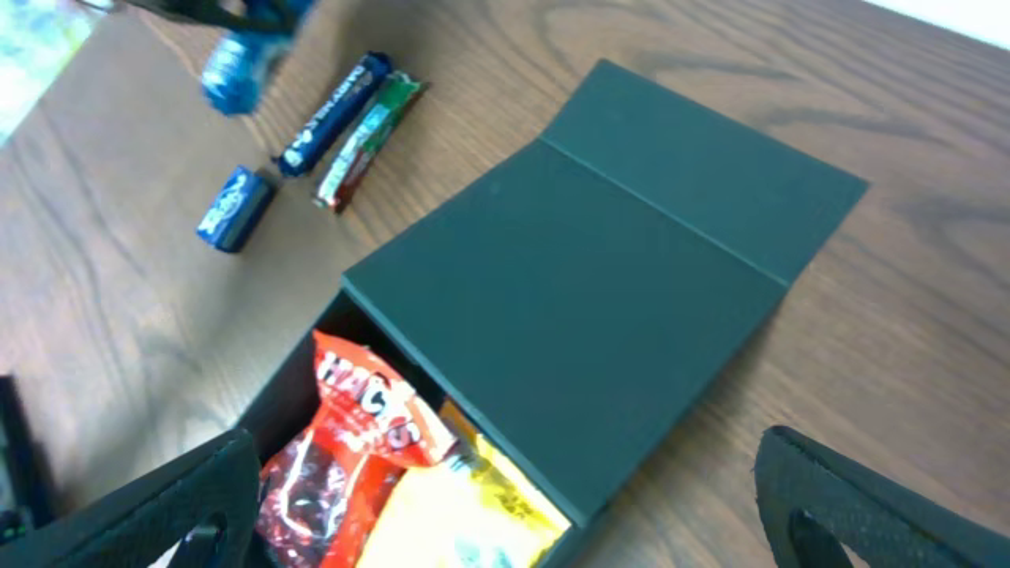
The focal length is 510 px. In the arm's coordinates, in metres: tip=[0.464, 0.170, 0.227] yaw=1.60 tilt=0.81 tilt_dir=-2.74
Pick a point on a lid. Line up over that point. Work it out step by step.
Lid: pixel (573, 292)
Spot straight below the gripper: (631, 455)
Error right in the image ≈ -0.030 m
Error up in the image ≈ 0.094 m
Image right, in the arm's axes = (cos(yaw), sin(yaw)) = (cos(1.60), sin(1.60)) = (-0.029, 1.000)
Image up, in the arm's axes = (-sin(yaw), cos(yaw)) = (-1.000, -0.029)
Move = error right × image right + error up × image up = -0.030 × (-0.029, 1.000) + 0.094 × (-1.000, -0.029) = (-0.093, -0.033) m
New position = tip + move = (0.464, 0.170) + (-0.093, -0.033) = (0.371, 0.137) m
Length of the move = √((-0.093)² + (-0.033)²) = 0.099 m
Already lined up (within 0.02 m)? 0.099 ≥ 0.02, so no
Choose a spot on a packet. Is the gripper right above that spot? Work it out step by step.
Packet: pixel (376, 434)
Spot straight below the gripper: (631, 455)
Error right in the image ≈ -0.151 m
Error up in the image ≈ 0.010 m
Image right, in the arm's axes = (cos(yaw), sin(yaw)) = (cos(1.60), sin(1.60)) = (-0.029, 1.000)
Image up, in the arm's axes = (-sin(yaw), cos(yaw)) = (-1.000, -0.029)
Move = error right × image right + error up × image up = -0.151 × (-0.029, 1.000) + 0.010 × (-1.000, -0.029) = (-0.006, -0.151) m
New position = tip + move = (0.464, 0.170) + (-0.006, -0.151) = (0.458, 0.019) m
Length of the move = √((-0.006)² + (-0.151)²) = 0.151 m
Lined up (within 0.02 m)? 0.151 ≥ 0.02, so no
